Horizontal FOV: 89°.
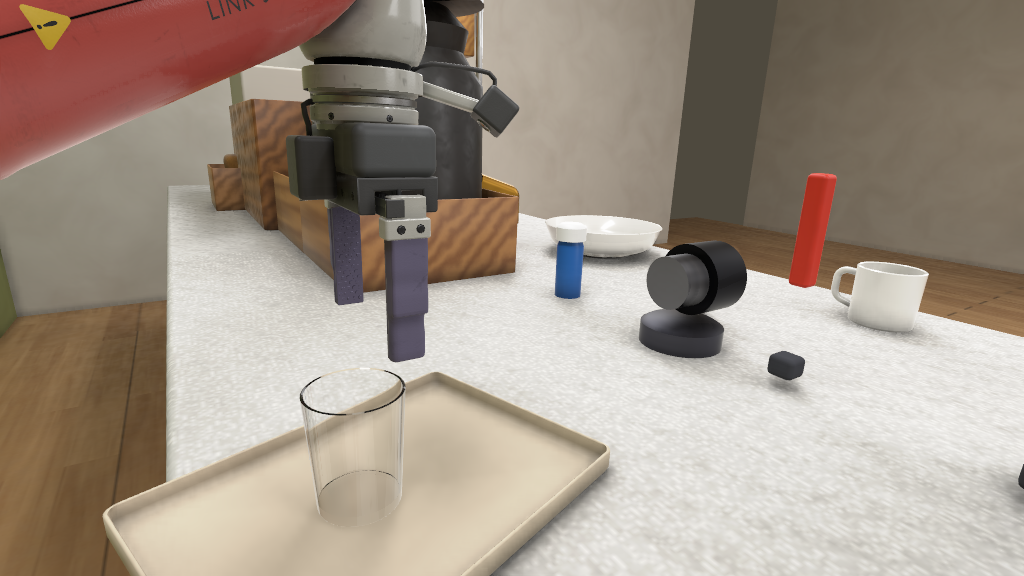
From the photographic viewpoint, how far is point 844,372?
642mm

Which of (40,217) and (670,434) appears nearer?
(670,434)

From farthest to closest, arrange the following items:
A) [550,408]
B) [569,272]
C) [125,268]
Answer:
[125,268]
[569,272]
[550,408]

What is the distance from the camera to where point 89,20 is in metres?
0.15

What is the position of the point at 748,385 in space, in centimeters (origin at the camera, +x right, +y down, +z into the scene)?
(27.2, 11.2, 60.0)

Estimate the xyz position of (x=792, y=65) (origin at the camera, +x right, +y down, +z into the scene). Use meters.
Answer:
(3.333, -2.644, 6.183)

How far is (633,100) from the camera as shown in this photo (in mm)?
4880

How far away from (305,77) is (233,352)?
0.46 m

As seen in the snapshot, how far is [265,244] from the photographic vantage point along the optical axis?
4.109 ft

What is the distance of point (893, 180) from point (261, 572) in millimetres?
6736

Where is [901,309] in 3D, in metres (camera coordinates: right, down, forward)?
(0.578, 0.032, 0.772)

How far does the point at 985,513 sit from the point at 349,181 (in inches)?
20.52

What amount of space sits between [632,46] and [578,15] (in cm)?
66.5

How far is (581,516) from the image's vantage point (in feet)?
1.26

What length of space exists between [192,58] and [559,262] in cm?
73.3

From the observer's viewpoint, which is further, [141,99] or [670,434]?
[670,434]

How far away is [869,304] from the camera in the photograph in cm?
79.3

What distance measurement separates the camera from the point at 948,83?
4979mm

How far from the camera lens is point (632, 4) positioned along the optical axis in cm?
459.9

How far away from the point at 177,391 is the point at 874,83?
6863mm

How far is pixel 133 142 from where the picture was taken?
2978mm

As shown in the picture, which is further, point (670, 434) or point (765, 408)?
point (765, 408)

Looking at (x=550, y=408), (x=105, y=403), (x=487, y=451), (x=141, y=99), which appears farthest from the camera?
(x=105, y=403)
